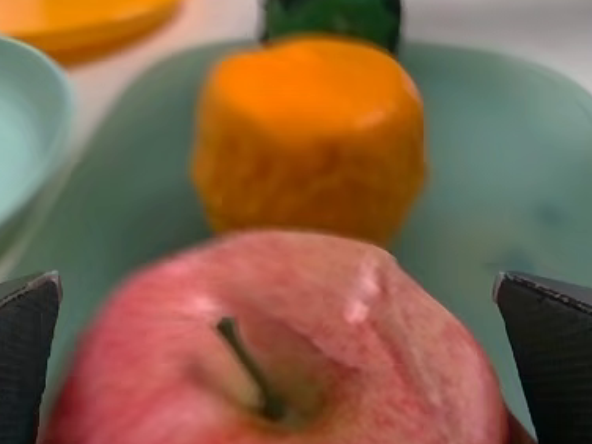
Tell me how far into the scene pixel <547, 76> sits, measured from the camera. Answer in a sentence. Pixel <547, 76> is at a depth of 0.298 metres.
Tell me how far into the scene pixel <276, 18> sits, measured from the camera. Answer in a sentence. Pixel <276, 18> is at a depth of 0.246 metres.
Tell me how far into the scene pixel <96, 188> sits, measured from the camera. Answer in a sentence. Pixel <96, 188> is at a depth of 0.216 metres.
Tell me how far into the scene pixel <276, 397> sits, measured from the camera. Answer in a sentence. Pixel <276, 397> is at a depth of 0.084 metres.
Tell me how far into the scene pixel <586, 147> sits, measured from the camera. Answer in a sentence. Pixel <586, 147> is at a depth of 0.254 metres.
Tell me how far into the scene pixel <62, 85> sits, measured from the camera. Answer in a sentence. Pixel <62, 85> is at a depth of 0.240 metres.
